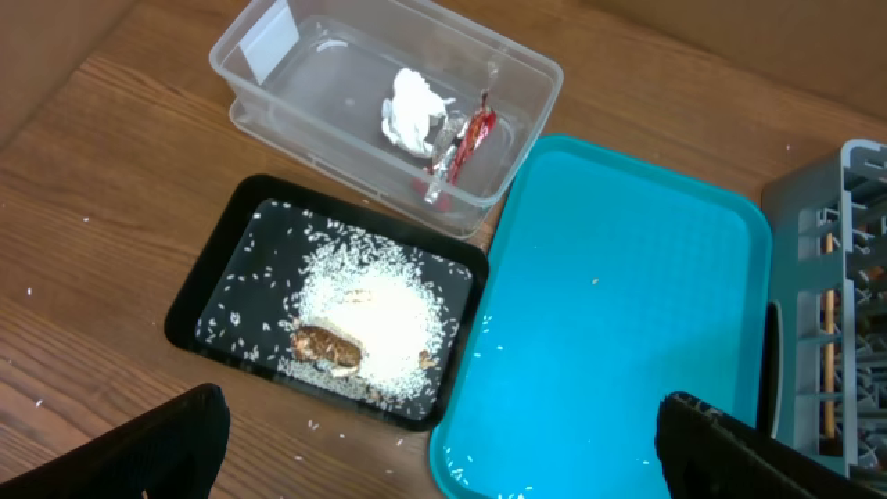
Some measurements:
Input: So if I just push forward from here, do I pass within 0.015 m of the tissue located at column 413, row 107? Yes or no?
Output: No.
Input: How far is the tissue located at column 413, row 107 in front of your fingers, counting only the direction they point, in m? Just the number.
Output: 0.441
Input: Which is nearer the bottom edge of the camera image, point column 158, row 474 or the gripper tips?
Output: Point column 158, row 474.
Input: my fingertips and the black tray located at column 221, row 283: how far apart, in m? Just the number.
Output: 0.419
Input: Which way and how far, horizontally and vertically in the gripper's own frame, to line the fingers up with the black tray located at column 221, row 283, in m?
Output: 0.224 to the left, 0.155 down
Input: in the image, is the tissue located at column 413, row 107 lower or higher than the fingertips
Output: Higher.
